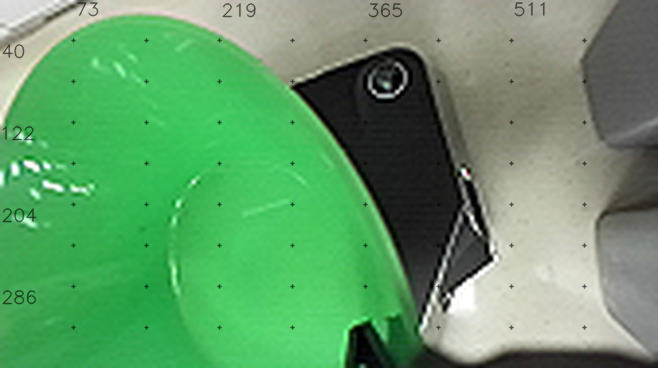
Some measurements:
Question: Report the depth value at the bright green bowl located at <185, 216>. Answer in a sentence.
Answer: That's 18.0 centimeters.

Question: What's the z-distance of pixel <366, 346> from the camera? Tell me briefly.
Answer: Estimated at 12.7 centimeters.

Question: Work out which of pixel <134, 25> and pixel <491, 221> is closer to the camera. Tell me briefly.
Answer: Closer: pixel <134, 25>

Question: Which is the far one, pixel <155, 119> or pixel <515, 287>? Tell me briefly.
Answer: Probably pixel <515, 287>.

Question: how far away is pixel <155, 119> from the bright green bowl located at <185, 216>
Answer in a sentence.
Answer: I'd say 5.1 centimeters.

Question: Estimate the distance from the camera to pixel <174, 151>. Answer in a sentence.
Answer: I'd say 17.6 centimeters.

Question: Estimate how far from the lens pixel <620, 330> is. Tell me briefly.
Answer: 60.6 centimeters.

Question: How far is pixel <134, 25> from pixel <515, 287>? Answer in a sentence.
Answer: I get 72.6 centimeters.

